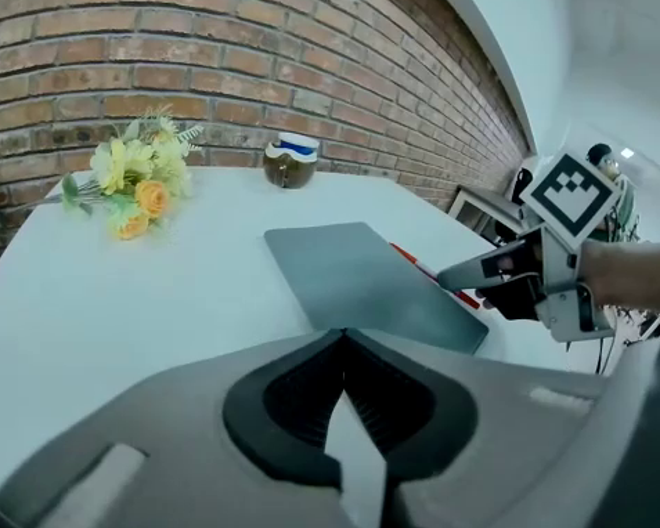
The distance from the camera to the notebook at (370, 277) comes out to 21.9 cm.
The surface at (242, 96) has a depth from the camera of 36.3 cm.
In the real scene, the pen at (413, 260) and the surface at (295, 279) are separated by 16.1 cm, point to point.
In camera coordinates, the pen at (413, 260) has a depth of 26.7 cm.
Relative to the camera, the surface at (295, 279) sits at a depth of 19.3 cm.
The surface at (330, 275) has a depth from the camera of 20.8 cm.
